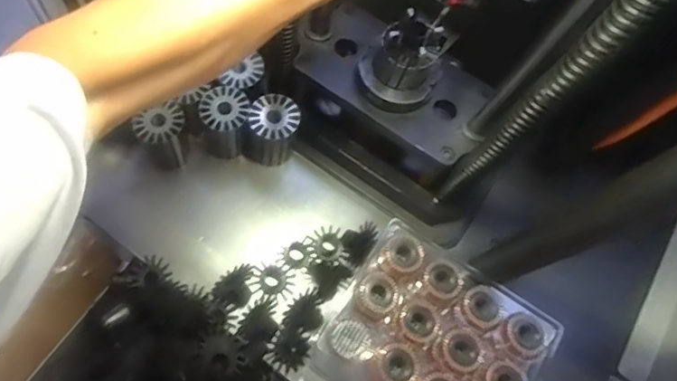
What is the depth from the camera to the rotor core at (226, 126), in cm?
60.8
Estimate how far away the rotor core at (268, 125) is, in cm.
60.4
